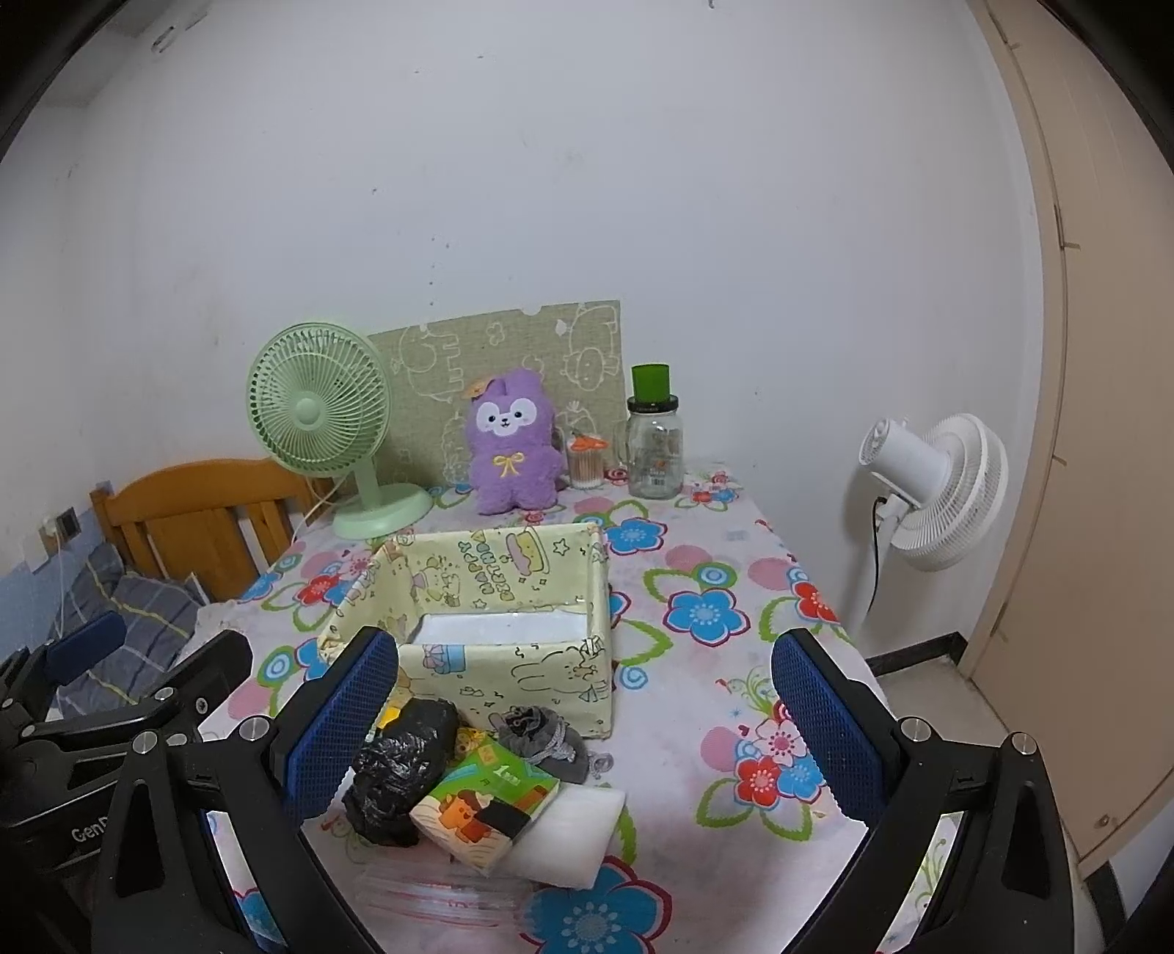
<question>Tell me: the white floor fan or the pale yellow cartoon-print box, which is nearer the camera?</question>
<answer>the pale yellow cartoon-print box</answer>
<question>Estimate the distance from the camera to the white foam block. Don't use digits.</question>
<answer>twenty-one centimetres</answer>
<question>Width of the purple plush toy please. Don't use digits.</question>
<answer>twelve centimetres</answer>
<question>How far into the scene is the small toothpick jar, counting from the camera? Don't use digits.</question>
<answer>sixty-eight centimetres</answer>
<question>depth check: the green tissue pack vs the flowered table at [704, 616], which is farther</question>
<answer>the flowered table</answer>
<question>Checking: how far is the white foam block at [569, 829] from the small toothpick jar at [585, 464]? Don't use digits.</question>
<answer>fifty-three centimetres</answer>
